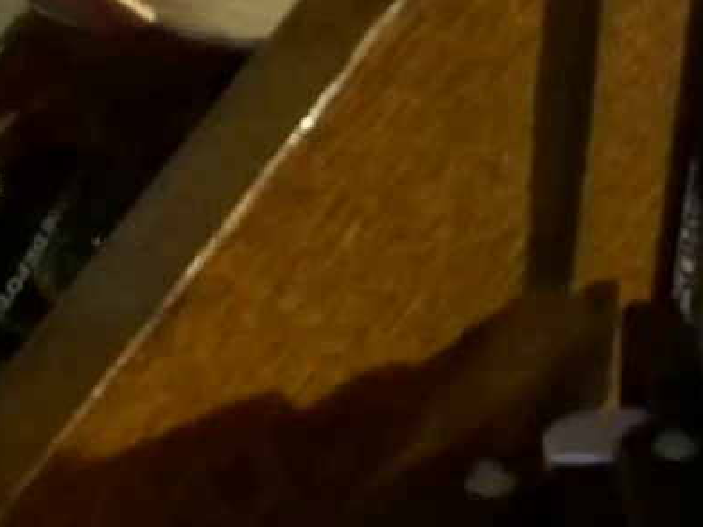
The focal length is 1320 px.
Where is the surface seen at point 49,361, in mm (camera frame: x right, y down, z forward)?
(-32, 11, 147)

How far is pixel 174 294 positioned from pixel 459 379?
0.050 meters

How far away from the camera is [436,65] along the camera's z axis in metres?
0.155

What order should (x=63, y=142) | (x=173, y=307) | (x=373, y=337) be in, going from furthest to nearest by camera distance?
(x=63, y=142), (x=373, y=337), (x=173, y=307)

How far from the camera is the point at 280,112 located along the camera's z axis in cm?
14.9

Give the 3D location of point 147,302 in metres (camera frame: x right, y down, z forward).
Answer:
(-0.021, 0.004, 0.144)

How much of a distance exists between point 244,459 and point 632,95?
7.3cm

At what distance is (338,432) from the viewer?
6.53 inches

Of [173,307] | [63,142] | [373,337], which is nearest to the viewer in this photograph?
[173,307]

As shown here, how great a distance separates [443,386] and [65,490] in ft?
0.179

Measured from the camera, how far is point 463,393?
0.179 meters

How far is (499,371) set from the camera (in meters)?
0.183

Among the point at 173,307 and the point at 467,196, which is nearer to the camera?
the point at 173,307

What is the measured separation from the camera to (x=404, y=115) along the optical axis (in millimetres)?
154

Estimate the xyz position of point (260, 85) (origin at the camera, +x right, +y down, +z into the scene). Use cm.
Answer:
(-1.0, -2.1, 15.3)

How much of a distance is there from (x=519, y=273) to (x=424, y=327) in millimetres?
17

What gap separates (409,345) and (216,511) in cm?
3.2

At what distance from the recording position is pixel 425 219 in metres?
0.163

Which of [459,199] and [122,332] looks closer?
[122,332]

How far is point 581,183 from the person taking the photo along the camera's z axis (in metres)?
0.180

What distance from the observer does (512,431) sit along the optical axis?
189mm

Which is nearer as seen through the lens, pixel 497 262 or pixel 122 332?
pixel 122 332
